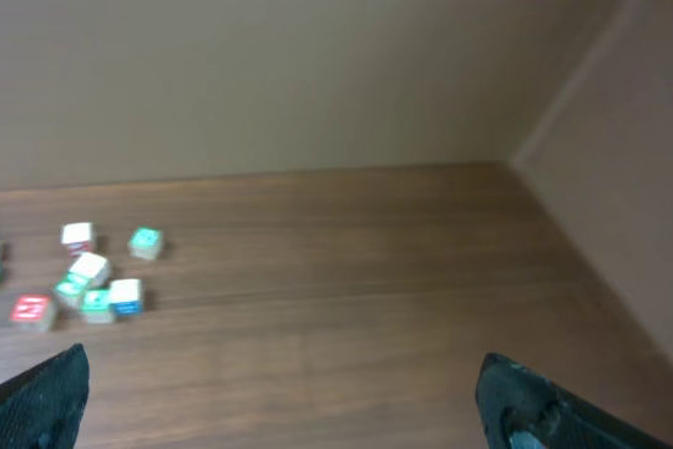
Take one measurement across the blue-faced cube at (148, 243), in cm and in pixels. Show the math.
True span ≈ 4.0 cm
Edges: (131, 239), (161, 247)
Span in the image = √((161 − 131)² + (247 − 239)²) = 31 px
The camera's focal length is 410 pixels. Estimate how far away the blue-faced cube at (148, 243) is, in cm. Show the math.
Depth = focal length × true span / span in the image = 410 × 4.0 / 31 = 52.9 cm
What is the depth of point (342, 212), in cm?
64.5
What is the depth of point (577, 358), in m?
0.52
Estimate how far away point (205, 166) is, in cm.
64.8
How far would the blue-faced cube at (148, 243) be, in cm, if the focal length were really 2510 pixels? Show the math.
Depth = focal length × true span / span in the image = 2510 × 4.0 / 31 = 323.9 cm
